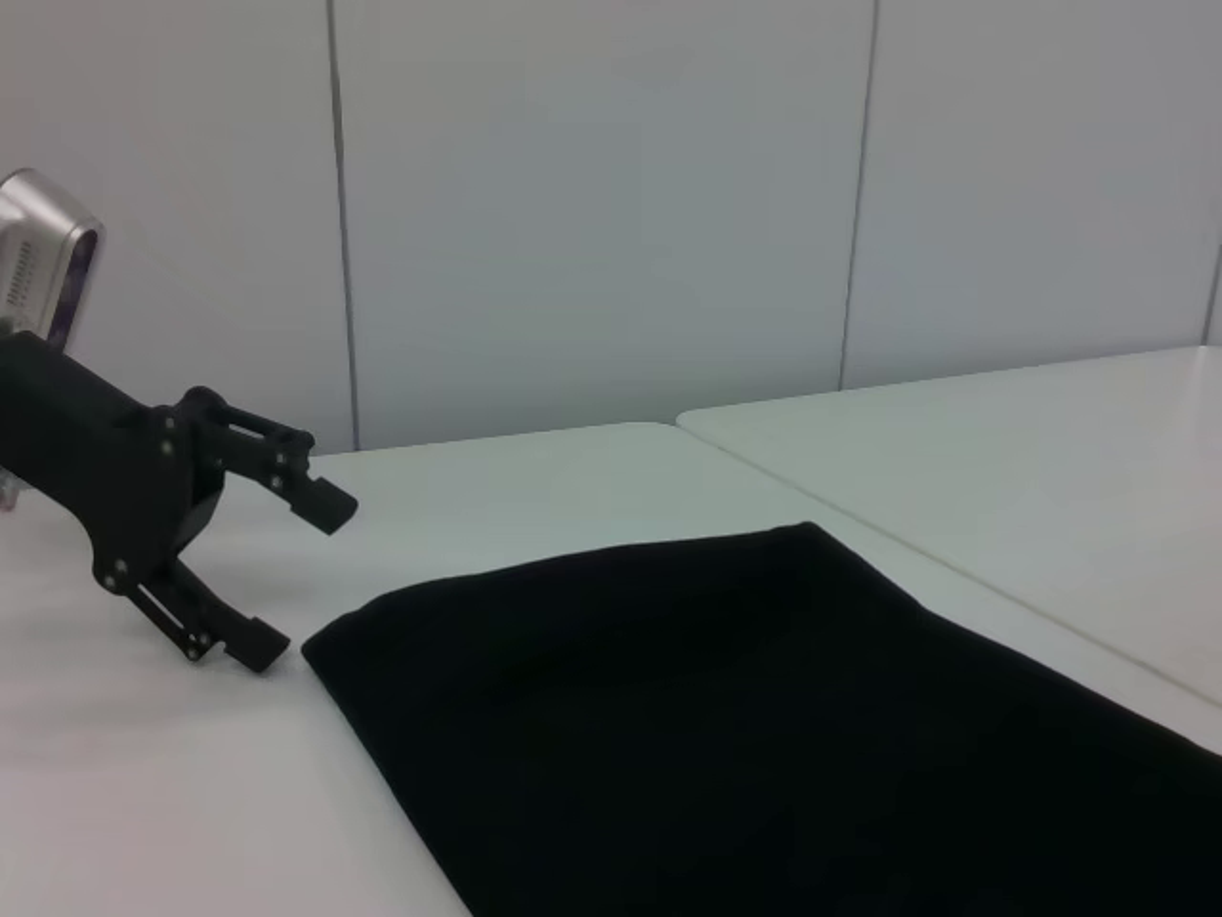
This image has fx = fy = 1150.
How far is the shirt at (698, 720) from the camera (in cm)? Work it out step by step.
True size ≈ 29.8 cm
Edge pixels: (348, 720), (1146, 720)
Apparent size = 1146 - 348 = 798 px
Depth = focal length · true size / apparent size = 1150 · 29.8 / 798 = 42.9 cm
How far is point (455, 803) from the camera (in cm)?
37.4
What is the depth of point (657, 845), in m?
0.36
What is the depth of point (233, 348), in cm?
75.8
